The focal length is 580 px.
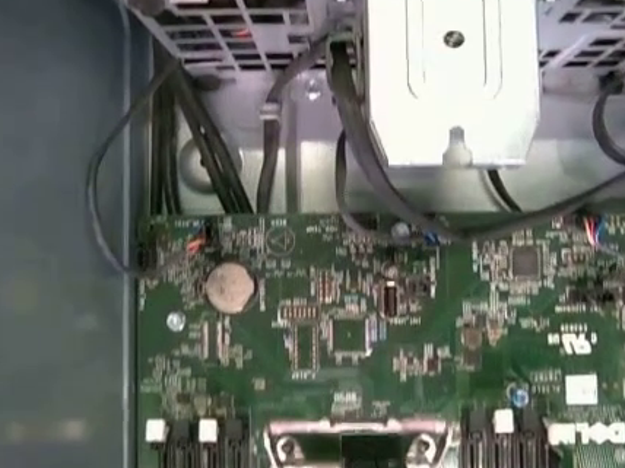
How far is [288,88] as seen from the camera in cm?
25.6

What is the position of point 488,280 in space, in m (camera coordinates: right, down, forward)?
(0.073, 0.019, 0.239)

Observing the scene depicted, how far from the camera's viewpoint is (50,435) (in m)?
0.179

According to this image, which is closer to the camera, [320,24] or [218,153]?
[320,24]

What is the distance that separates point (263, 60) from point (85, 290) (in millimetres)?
113

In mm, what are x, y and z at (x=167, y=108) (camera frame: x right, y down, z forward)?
(-65, -56, 260)

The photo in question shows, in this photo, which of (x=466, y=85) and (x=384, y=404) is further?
(x=384, y=404)

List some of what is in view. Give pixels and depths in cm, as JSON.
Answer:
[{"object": "green board", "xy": [357, 328], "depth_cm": 24.2}]

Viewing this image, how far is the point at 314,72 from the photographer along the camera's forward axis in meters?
0.251

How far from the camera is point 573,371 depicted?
9.34 inches

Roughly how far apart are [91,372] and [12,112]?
0.096 metres

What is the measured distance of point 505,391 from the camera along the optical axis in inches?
9.37

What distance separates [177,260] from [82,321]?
0.172ft

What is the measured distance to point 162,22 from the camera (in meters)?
0.195

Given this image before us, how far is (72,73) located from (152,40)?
0.207 ft

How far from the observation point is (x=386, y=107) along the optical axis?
16.1 cm

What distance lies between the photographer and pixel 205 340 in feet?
0.803

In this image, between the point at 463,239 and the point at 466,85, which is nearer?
the point at 466,85
